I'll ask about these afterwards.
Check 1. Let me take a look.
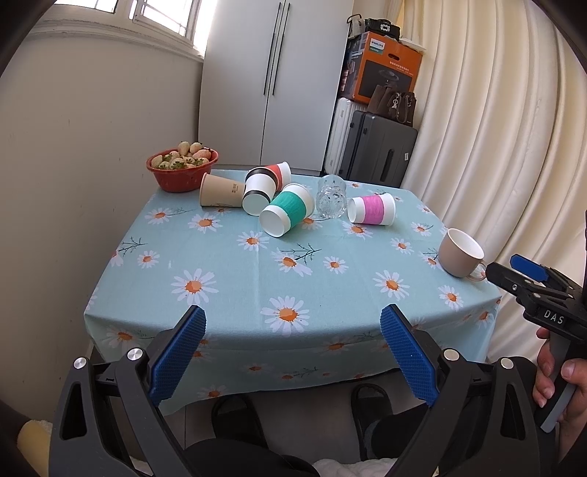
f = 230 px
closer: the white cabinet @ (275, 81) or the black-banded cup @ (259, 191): The black-banded cup
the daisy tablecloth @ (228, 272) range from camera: 321 millimeters
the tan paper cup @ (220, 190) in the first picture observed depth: 420 millimeters
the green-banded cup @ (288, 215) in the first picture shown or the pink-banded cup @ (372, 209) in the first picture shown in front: The green-banded cup
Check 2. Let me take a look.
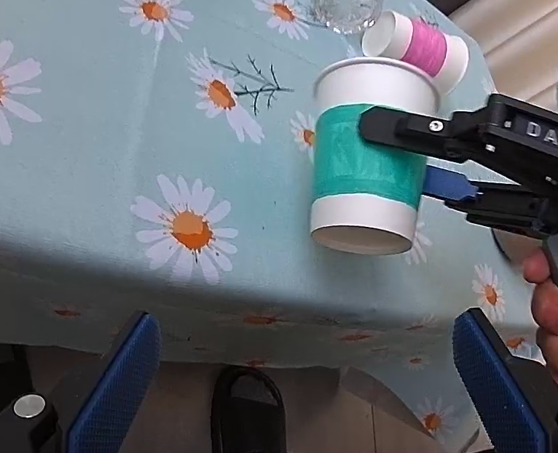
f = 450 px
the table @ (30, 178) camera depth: 188 millimeters
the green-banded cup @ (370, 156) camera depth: 211 millimeters
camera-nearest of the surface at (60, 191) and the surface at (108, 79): The surface at (60, 191)
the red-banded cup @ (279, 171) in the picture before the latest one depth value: 504 millimeters
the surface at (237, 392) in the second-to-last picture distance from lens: 373 millimeters
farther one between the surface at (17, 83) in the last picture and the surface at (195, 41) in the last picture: The surface at (195, 41) in the last picture
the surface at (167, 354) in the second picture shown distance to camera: 404 millimeters
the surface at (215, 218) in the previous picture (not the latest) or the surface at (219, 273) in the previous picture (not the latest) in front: The surface at (219, 273) in the previous picture (not the latest)
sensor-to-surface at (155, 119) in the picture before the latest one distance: 804 millimeters
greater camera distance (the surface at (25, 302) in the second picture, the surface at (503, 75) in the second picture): The surface at (503, 75) in the second picture
